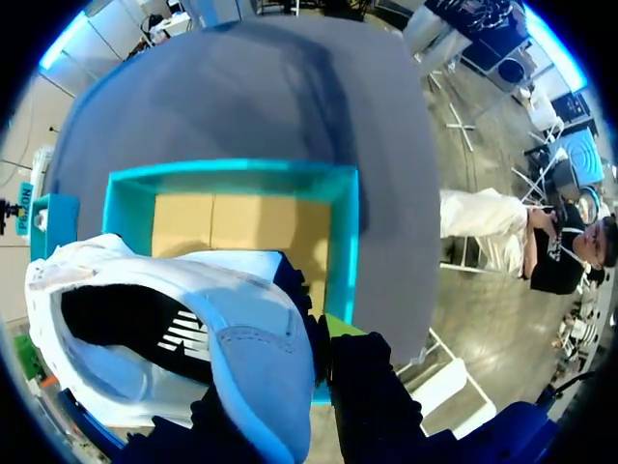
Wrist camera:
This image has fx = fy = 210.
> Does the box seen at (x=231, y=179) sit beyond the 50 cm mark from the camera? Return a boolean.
False
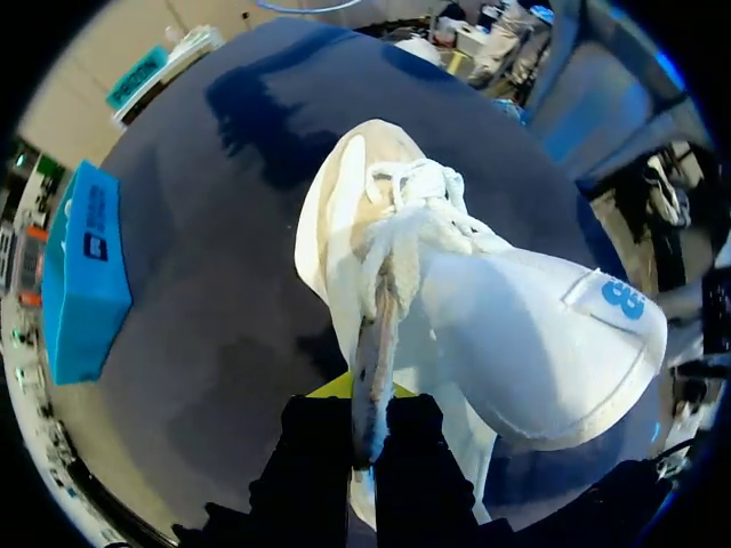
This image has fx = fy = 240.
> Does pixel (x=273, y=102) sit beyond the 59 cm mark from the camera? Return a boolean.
False
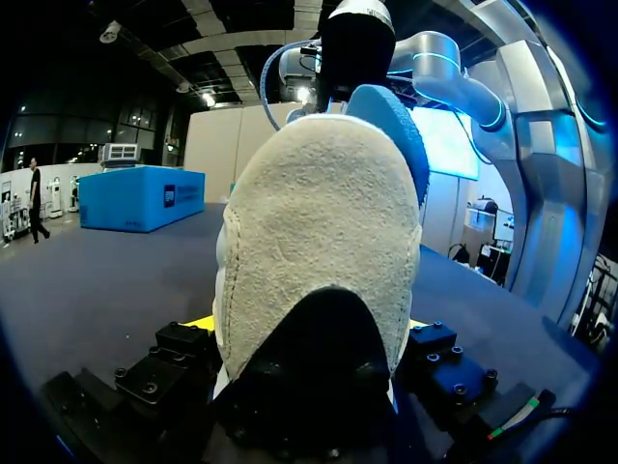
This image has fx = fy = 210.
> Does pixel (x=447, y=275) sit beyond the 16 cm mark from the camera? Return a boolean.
True
